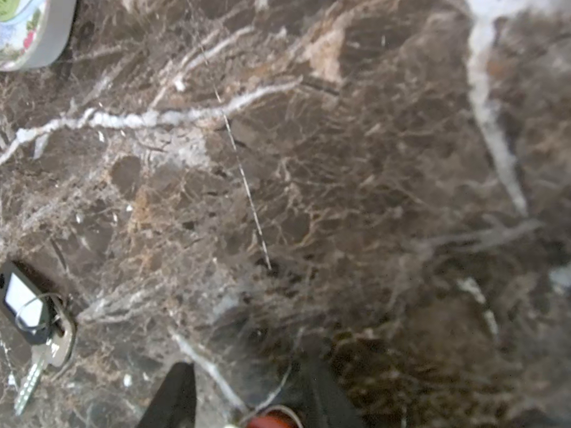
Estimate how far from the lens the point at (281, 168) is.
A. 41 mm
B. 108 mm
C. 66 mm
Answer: B
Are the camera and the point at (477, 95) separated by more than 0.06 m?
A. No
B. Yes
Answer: B
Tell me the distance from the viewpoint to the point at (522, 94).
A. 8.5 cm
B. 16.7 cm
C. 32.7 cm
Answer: A
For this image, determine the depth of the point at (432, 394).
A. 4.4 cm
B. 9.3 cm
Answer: B
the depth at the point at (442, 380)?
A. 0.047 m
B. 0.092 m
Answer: B
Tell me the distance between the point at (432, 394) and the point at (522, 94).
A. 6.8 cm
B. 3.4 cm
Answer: A
